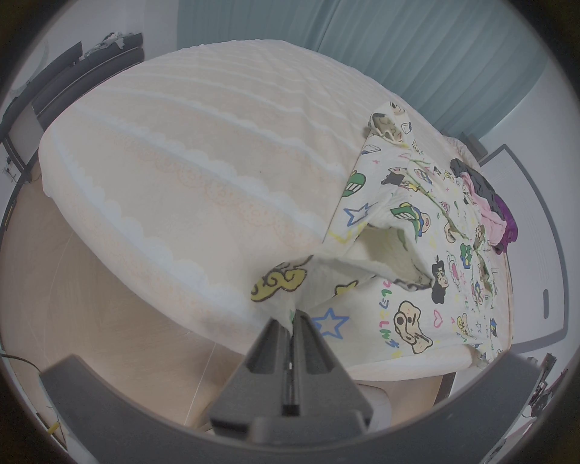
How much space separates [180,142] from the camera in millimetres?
118

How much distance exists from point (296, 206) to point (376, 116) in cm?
20.6

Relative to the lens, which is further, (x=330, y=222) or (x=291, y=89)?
(x=291, y=89)

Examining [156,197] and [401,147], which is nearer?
[156,197]

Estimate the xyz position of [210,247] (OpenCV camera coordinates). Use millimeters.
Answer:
(-50, 10, 94)

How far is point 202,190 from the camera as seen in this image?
0.349 ft

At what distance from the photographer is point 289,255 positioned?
0.348 ft

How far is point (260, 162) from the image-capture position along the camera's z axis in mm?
132

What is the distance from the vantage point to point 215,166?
118 millimetres

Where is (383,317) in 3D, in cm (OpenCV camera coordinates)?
(7.3, 6.6, 10.1)

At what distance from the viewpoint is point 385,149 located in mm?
170

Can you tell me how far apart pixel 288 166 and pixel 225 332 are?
0.139 meters

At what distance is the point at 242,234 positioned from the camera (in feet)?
0.336

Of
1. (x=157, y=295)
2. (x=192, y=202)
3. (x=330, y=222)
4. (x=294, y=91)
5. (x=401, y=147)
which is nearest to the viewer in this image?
(x=157, y=295)

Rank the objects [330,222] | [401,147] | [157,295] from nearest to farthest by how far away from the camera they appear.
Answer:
[157,295] < [330,222] < [401,147]

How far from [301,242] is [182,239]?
0.082 m

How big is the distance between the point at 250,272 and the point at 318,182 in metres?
0.099

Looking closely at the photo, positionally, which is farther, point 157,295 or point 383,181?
point 383,181

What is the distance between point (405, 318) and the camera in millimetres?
104

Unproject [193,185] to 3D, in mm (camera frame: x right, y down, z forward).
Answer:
(-73, -36, 106)

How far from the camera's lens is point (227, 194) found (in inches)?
4.36

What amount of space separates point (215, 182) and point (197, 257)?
0.058 meters

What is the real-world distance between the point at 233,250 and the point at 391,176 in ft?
0.511
